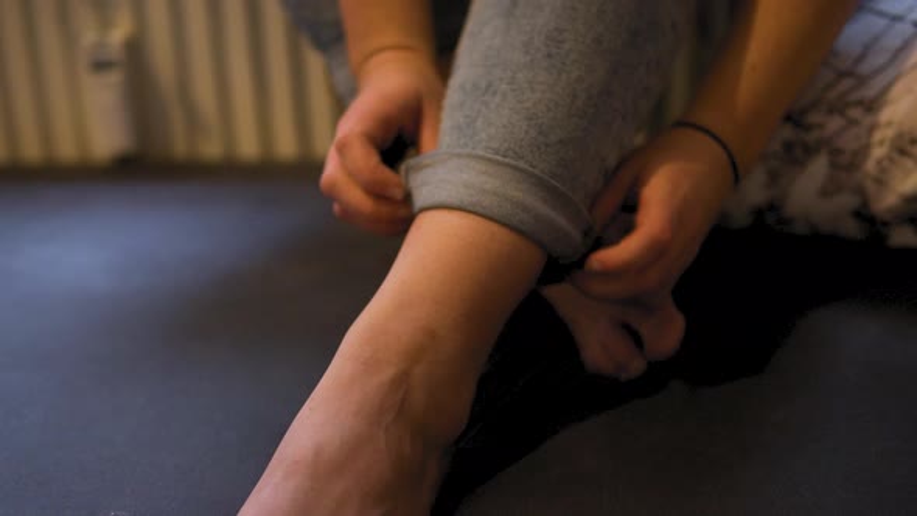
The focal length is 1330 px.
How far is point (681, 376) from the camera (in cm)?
97.1
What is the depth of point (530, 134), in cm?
83.5
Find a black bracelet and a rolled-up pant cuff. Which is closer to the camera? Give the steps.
Black bracelet: pixel (718, 142), depth ≈ 94.1 cm
Rolled-up pant cuff: pixel (501, 198), depth ≈ 82.2 cm
Depths: 82.2 < 94.1
Answer: rolled-up pant cuff
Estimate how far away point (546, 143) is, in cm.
83.7
